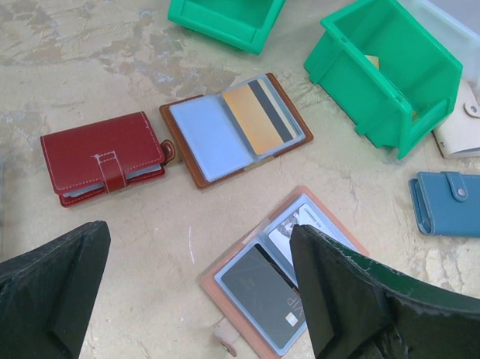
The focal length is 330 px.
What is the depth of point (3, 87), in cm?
35.2
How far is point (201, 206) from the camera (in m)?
0.351
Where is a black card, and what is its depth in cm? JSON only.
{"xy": [256, 281], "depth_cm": 32.2}
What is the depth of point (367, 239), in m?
0.377
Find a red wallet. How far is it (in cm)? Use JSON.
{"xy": [105, 155], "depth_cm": 31.2}
